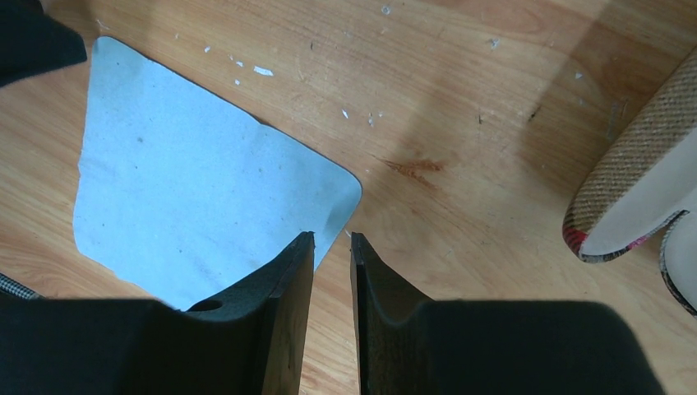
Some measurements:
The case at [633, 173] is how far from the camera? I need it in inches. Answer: ~3.2 inches
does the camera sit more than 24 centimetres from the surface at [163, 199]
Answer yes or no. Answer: no
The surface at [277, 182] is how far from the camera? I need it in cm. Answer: ~16.3 centimetres
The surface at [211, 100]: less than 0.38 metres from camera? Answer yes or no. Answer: yes
